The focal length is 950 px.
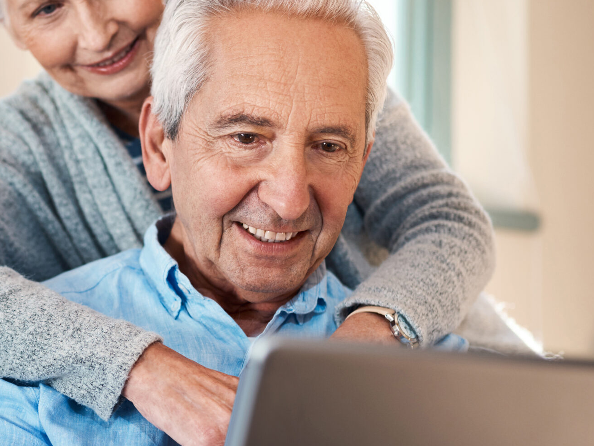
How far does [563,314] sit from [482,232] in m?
1.63

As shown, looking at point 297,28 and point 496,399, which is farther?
point 297,28

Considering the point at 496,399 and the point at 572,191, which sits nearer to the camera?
the point at 496,399

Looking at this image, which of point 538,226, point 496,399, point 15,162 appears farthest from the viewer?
point 538,226

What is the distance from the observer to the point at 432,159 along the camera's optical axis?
5.10ft

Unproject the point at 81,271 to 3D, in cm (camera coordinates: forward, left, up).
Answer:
(129, 29, -7)

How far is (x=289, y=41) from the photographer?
1100 mm

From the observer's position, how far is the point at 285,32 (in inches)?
43.5

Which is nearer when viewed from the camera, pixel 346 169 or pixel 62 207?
pixel 346 169

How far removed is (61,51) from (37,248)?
310 millimetres

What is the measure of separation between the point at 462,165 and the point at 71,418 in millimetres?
2111

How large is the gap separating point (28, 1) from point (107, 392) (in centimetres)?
68

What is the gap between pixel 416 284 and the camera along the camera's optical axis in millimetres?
1228

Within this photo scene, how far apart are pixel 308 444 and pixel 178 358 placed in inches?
18.7

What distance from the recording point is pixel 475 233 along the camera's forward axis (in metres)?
1.41

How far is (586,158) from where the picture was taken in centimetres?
301

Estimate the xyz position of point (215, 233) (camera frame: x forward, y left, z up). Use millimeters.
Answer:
(1147, 99, -12)

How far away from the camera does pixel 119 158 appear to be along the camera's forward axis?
1480mm

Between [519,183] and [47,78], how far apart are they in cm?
171

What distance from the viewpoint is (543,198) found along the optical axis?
9.59ft

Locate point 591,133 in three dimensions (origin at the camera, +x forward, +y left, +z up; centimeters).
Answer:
(302, -90, 28)

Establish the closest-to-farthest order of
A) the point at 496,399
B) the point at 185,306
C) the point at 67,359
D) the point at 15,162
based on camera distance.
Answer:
the point at 496,399 → the point at 67,359 → the point at 185,306 → the point at 15,162

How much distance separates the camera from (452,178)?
1523 millimetres
